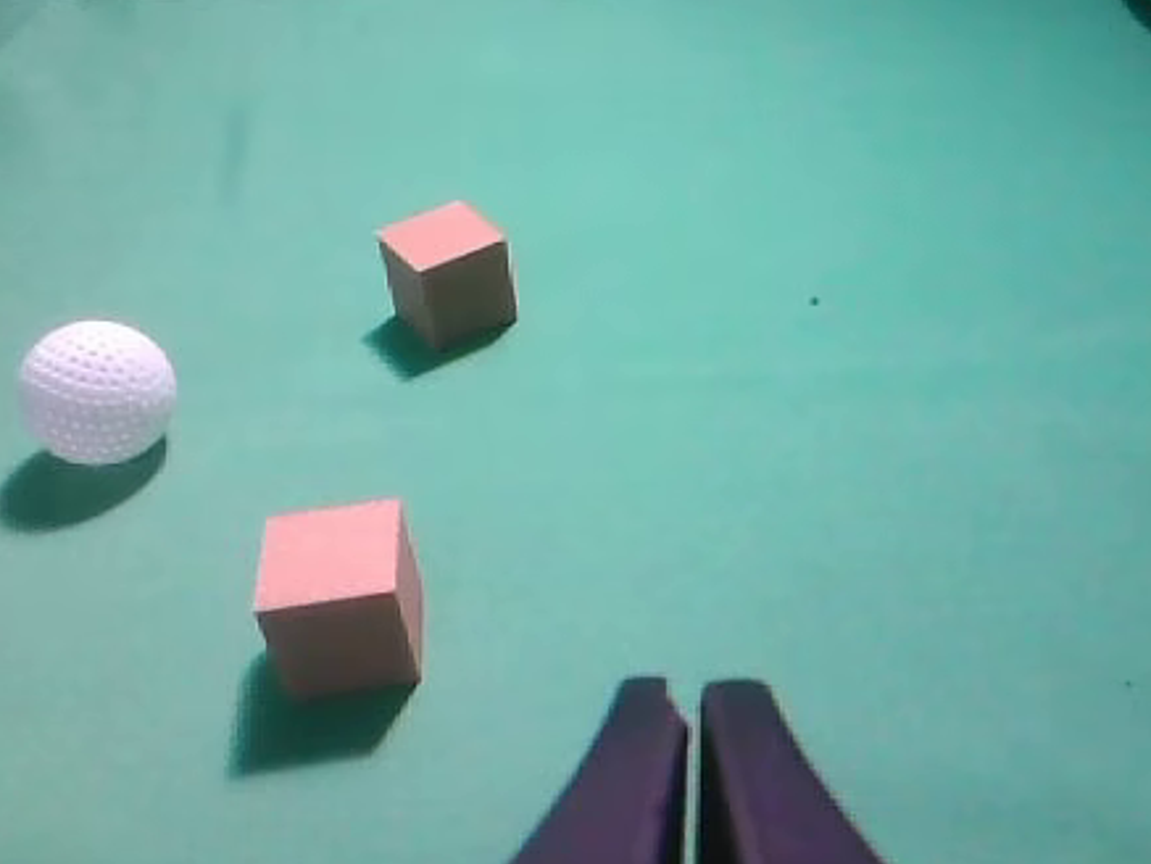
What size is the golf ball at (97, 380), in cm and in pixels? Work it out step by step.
Actual span: about 3.9 cm
Edge pixels: (97, 322), (97, 464)
Apparent span = 464 - 322 = 142 px
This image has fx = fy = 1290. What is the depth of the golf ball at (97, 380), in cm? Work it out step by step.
Distance from the camera = focal length * actual span / apparent span = 1290 * 3.9 / 142 = 35.4 cm
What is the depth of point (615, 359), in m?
0.399
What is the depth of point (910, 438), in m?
0.357
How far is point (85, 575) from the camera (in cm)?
33.6
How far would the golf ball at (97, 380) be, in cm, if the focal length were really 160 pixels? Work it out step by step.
Distance from the camera = focal length * actual span / apparent span = 160 * 3.9 / 142 = 4.4 cm
